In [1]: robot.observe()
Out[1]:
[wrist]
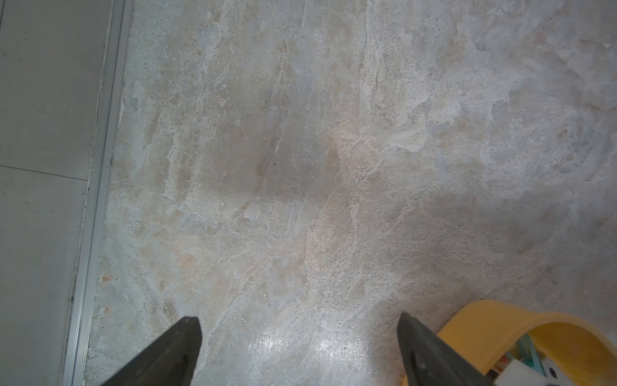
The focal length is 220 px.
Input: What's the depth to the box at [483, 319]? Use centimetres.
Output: 17.8
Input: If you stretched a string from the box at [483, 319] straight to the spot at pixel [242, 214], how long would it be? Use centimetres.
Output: 22.5
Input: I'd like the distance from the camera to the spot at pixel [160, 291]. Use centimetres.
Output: 20.8
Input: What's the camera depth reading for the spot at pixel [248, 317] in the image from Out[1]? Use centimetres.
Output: 20.8
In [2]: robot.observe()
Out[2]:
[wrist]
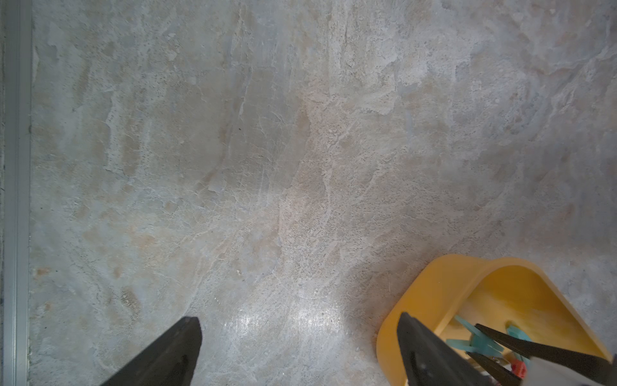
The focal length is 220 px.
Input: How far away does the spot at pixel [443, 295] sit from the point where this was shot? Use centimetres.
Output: 17.6
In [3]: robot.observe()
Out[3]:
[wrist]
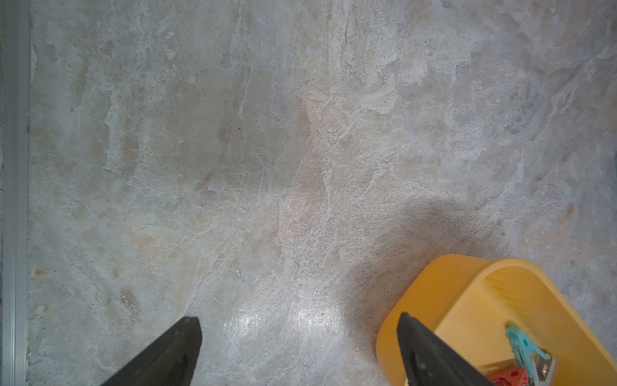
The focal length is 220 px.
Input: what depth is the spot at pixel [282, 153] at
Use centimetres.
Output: 20.1
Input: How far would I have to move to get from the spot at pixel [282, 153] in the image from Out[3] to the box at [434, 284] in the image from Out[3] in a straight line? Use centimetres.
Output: 17.6
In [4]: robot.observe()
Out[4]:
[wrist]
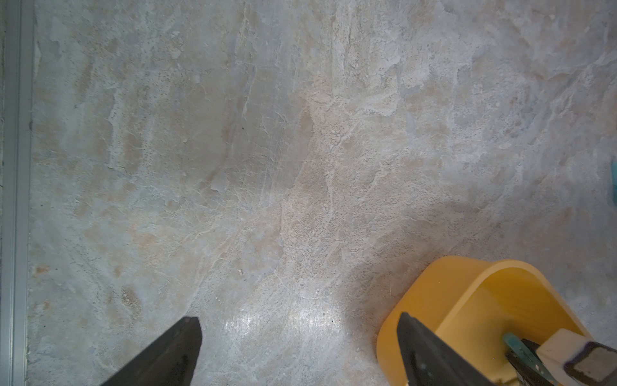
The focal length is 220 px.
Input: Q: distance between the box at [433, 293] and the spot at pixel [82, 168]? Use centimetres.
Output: 31.1
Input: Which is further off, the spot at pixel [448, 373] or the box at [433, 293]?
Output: box at [433, 293]
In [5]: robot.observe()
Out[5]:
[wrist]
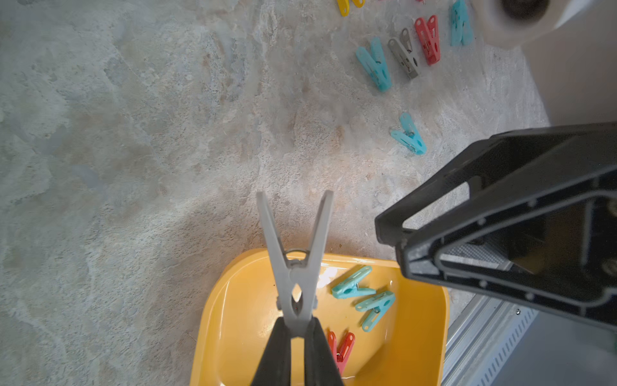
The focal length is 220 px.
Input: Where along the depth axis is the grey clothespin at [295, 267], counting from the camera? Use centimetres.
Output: 9.1
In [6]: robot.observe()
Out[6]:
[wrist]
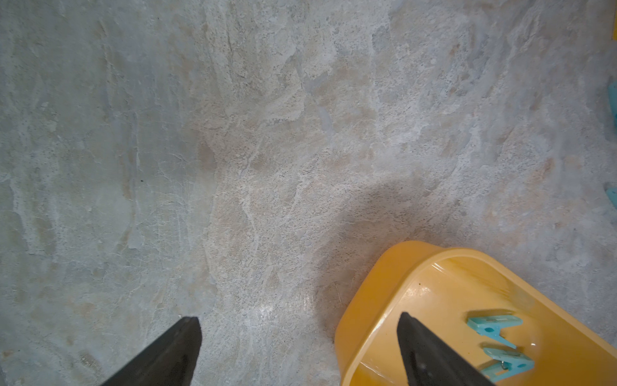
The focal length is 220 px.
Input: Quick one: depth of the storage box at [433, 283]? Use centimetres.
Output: 22.0
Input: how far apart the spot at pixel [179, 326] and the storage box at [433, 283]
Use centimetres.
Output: 23.0
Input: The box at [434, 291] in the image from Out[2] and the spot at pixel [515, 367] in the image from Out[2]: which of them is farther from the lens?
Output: spot at pixel [515, 367] in the image from Out[2]
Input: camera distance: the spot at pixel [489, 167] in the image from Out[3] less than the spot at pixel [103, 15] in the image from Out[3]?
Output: no
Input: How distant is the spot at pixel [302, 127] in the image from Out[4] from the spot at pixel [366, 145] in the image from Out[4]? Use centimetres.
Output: 6.6
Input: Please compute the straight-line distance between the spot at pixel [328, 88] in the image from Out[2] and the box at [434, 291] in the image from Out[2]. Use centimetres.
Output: 19.7
